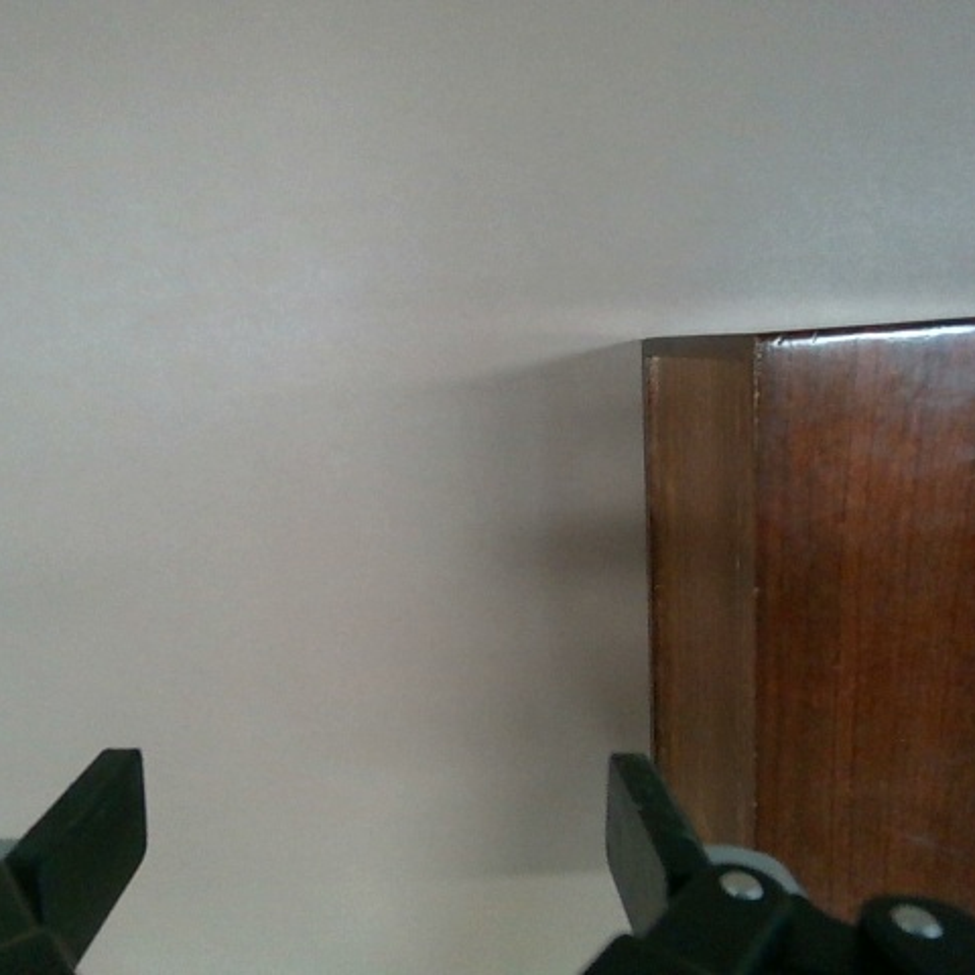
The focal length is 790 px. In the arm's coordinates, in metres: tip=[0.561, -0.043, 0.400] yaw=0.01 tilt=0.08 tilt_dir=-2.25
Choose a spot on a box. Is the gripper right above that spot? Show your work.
Box: pixel (908, 610)
Going straight down, the gripper lands at: (438, 498)
Gap right in the image ~ 0.217 m
Gap up in the image ~ -0.021 m
Image right, in the arm's axes = (cos(yaw), sin(yaw)) = (cos(0.01), sin(0.01)) = (1.000, 0.010)
Image up, in the arm's axes = (-sin(yaw), cos(yaw)) = (-0.010, 1.000)
Move = gap right * image right + gap up * image up = 0.217 * (1.000, 0.010) + (-0.021) * (-0.010, 1.000) = (0.217, -0.019) m
Target = tip + move = (0.561, -0.043) + (0.217, -0.019) = (0.778, -0.062) m
Length of the move = sqrt(0.217**2 + (-0.019)**2) = 0.218 m
Lined up (within 0.02 m)? 0.218 >= 0.02, so no
